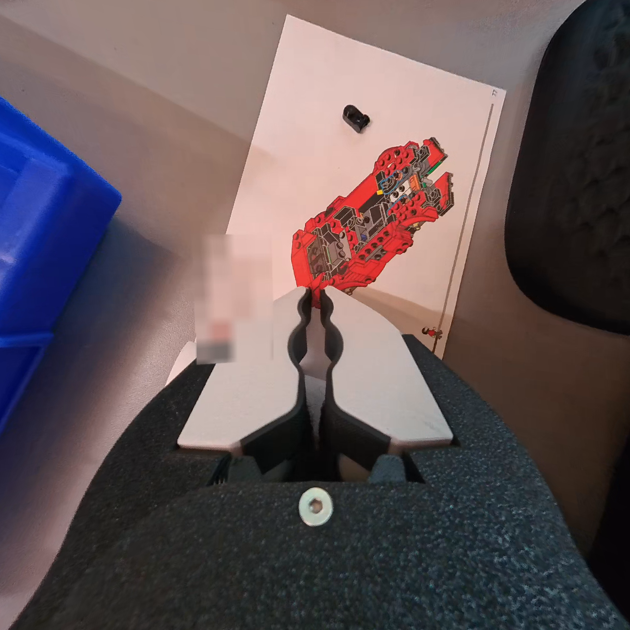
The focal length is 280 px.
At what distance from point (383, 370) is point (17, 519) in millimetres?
186

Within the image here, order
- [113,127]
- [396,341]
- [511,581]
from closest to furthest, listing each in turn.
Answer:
1. [511,581]
2. [396,341]
3. [113,127]

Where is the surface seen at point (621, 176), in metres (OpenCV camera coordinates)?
(0.156, -0.071, 0.142)

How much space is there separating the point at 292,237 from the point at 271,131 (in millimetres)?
57

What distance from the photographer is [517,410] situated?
0.16 meters

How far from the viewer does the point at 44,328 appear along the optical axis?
0.361 feet

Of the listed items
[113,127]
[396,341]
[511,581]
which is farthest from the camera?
[113,127]

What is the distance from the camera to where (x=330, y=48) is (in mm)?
150

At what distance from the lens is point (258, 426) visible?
0.224 ft

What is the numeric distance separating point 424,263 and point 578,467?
14.1 cm

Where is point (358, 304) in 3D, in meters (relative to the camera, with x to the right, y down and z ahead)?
(0.017, -0.005, 0.111)

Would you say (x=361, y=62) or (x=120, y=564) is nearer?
(x=120, y=564)

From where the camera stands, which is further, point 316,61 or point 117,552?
point 316,61

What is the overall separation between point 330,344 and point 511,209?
13.3 centimetres

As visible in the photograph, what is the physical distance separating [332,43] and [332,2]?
0.02 metres

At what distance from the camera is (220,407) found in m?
0.07

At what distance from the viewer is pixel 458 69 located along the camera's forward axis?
15.5 centimetres

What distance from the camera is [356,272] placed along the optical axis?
0.15 m

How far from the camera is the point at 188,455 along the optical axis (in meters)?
0.06

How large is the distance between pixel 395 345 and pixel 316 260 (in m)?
0.07

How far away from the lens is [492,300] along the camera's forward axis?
0.16m

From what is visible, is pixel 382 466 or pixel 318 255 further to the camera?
pixel 318 255

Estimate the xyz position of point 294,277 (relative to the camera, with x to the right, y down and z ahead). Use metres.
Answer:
(-0.010, -0.020, 0.148)
